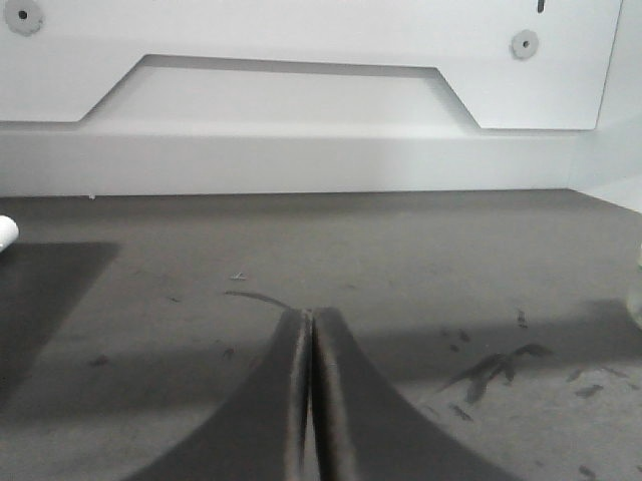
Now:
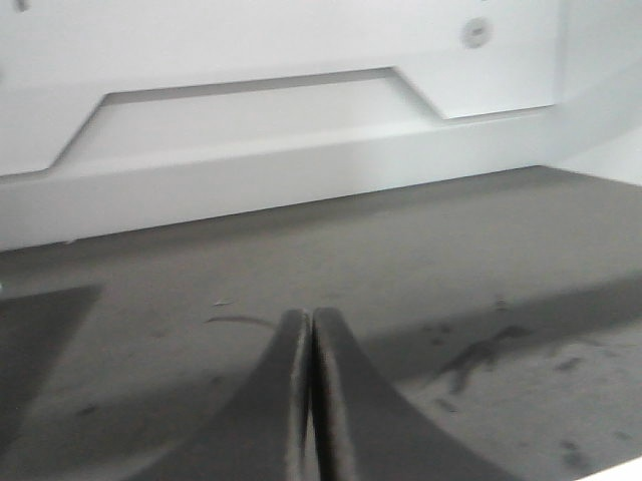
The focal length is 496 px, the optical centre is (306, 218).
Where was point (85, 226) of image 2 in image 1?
[108, 184]
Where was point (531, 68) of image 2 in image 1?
[576, 90]
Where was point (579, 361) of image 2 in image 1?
[600, 389]
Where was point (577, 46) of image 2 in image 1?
[626, 74]
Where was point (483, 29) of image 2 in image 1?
[531, 42]
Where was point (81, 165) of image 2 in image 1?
[113, 123]
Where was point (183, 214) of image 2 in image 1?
[205, 186]
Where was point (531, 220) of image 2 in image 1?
[557, 242]
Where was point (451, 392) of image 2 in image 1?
[467, 400]
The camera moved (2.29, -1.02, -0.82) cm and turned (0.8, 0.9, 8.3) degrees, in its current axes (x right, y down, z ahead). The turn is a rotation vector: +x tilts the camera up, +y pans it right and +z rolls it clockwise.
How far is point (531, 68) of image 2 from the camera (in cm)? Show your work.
Same point in image 1: (576, 90)
Lens distortion: small
With the camera's turn undone = (576, 90) rotated by (-0.8, -0.9, -8.3) degrees = (544, 62)
Parallax in x = 544 - 531 = 13 px
Pixels from centre = 544 - 306 = 238 px
Depth = (focal length × move right - pixels from centre × move ahead) / parallax = (496 × 2.29 - 238 × (-0.82)) / 13 = (1135.84 - (-195.16)) / 13 = 1331 / 13 = 102.4 cm
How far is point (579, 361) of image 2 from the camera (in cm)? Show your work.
Same point in image 1: (600, 389)
Lens distortion: small
With the camera's turn undone = (600, 389) rotated by (-0.8, -0.9, -8.3) degrees = (613, 352)
Parallax in x = 613 - 579 = 34 px
Pixels from centre = 613 - 306 = 307 px
Depth = (focal length × move right - pixels from centre × move ahead) / parallax = (496 × 2.29 - 307 × (-0.82)) / 34 = (1135.84 - (-251.74)) / 34 = 1387.58 / 34 = 40.8 cm
